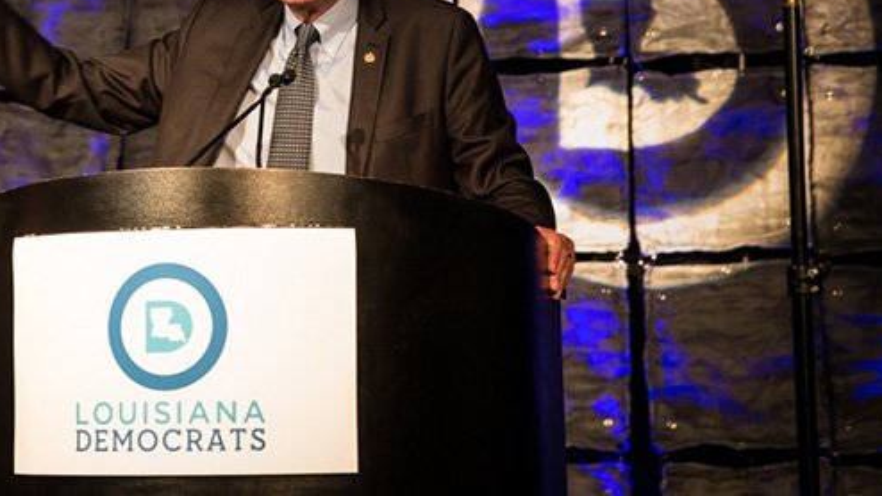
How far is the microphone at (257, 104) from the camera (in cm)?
382.4
